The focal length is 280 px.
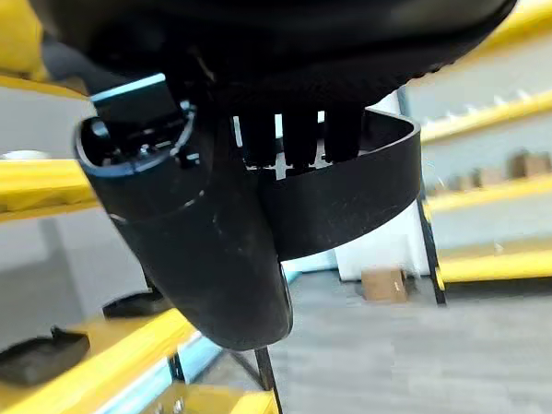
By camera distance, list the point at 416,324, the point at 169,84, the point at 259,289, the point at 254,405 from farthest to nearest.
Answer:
the point at 416,324, the point at 254,405, the point at 259,289, the point at 169,84

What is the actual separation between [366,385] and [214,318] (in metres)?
1.389

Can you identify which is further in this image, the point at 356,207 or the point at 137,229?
the point at 356,207

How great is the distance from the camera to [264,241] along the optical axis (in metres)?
0.080

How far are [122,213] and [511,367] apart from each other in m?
1.489

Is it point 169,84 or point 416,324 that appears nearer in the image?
point 169,84

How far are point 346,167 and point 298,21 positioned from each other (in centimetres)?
4.7

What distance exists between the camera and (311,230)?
9.0 cm

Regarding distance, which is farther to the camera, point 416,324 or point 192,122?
point 416,324

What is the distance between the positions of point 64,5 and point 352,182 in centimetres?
7.6

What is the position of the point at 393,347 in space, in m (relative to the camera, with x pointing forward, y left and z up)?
(1.393, -0.589, -0.706)

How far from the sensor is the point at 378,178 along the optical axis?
90mm

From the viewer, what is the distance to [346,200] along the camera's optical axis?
0.089m

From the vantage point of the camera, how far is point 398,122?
0.124 metres

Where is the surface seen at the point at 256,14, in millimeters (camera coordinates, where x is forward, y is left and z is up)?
(46, 3, 31)

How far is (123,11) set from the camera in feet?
0.148

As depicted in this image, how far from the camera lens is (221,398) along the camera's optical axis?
88.5 centimetres

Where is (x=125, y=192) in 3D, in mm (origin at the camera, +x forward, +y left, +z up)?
(61, 33, 3)

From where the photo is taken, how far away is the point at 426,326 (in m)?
1.478

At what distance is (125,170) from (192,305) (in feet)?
0.139

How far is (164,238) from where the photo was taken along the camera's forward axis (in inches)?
2.64

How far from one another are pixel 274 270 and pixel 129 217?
0.142 ft

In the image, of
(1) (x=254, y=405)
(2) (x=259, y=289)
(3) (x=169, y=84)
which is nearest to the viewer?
(3) (x=169, y=84)
